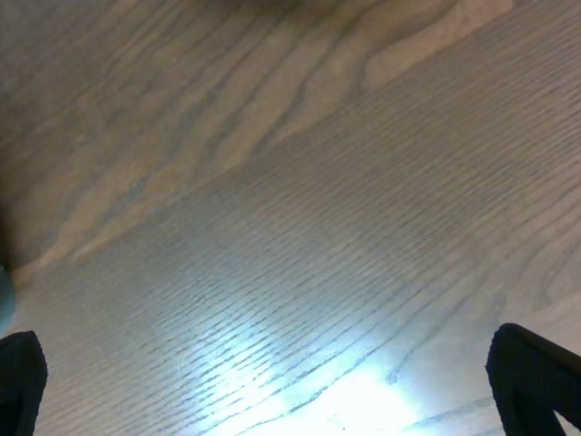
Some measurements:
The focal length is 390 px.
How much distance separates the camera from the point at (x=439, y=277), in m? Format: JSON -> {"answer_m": 0.260}
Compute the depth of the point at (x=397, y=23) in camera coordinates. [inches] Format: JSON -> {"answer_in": 9.4}
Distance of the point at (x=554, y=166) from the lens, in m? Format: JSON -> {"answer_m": 0.250}
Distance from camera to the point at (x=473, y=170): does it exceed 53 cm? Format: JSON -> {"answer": false}
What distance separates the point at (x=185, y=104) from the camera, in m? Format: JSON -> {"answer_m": 0.245}
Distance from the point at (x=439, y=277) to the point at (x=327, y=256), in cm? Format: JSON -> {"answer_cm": 7.5}
